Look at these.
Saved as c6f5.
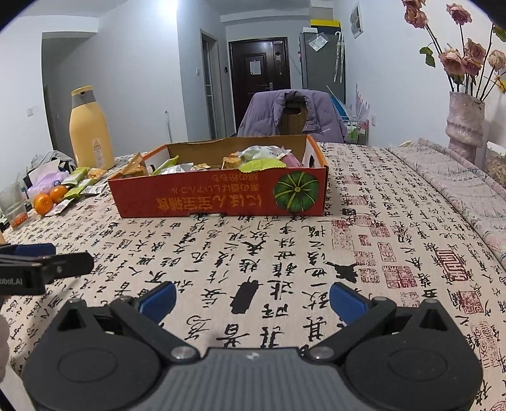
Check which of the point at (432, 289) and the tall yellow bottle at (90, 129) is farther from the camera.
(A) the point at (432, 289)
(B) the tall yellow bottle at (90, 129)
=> (B) the tall yellow bottle at (90, 129)
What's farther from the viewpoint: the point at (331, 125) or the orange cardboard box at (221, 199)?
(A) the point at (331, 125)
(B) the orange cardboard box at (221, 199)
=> (A) the point at (331, 125)
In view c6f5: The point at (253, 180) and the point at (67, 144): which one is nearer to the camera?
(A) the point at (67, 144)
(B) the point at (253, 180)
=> (B) the point at (253, 180)
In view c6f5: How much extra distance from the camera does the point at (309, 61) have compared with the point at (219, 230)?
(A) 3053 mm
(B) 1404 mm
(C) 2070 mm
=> (C) 2070 mm
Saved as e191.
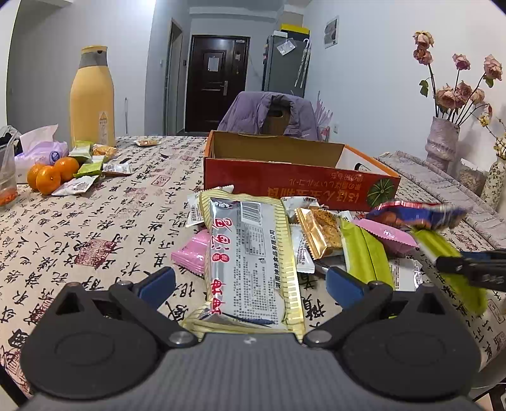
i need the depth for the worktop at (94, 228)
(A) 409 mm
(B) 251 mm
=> (B) 251 mm
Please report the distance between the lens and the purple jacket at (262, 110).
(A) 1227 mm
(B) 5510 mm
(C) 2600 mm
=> (A) 1227 mm
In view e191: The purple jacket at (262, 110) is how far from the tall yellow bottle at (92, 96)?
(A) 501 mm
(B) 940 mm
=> (B) 940 mm
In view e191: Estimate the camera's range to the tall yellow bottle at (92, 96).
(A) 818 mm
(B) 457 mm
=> (B) 457 mm
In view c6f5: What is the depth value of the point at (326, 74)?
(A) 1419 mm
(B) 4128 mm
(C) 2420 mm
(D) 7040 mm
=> (C) 2420 mm
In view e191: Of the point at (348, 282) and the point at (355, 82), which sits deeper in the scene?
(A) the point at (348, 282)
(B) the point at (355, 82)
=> (B) the point at (355, 82)
